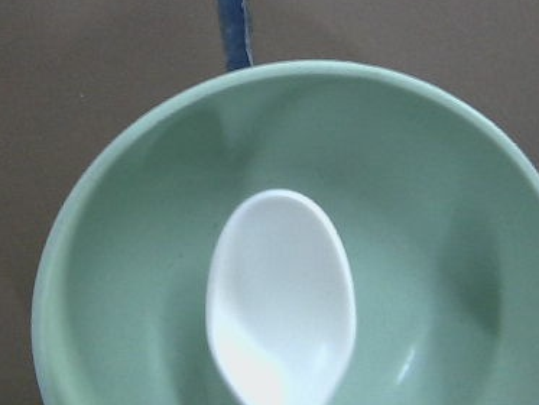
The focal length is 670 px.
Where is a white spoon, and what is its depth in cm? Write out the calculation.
Position in the image: (278, 307)
Endpoints: (211, 356), (350, 356)
Apparent size = 350 - 211 = 139 px
Real size ~ 3.6 cm
Distance from the camera = focal length * real size / apparent size = 670 * 3.6 / 139 = 17.4 cm
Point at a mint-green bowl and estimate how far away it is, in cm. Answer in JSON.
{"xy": [460, 262], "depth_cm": 19.7}
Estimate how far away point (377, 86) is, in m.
0.162
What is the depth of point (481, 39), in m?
0.207
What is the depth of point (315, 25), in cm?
20.5
